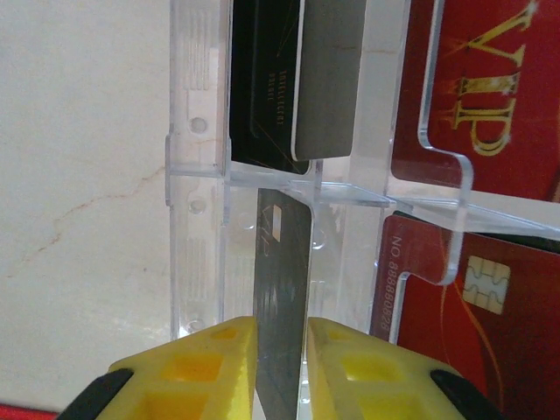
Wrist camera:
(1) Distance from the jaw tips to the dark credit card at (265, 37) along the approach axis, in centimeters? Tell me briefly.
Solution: Approximately 4.2cm.
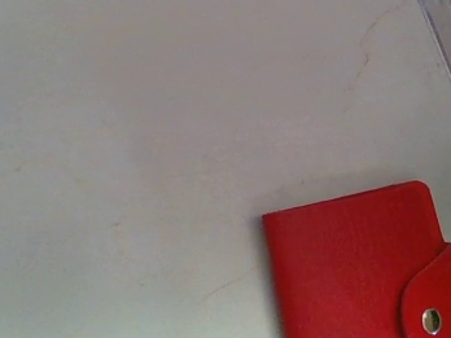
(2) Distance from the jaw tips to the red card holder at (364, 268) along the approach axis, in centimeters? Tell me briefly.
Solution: Approximately 8.7cm.
